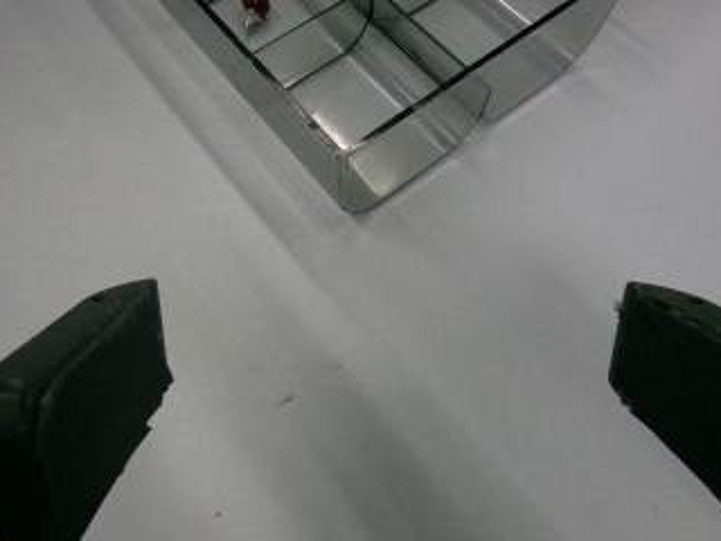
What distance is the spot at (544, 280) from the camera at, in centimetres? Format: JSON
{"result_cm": 16.5}
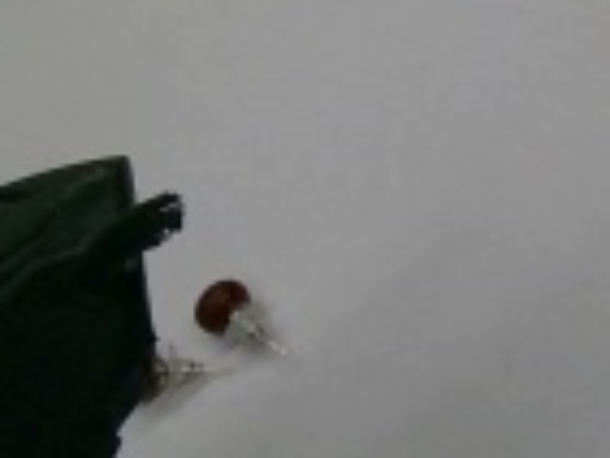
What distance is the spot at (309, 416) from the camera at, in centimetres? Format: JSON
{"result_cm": 18.5}
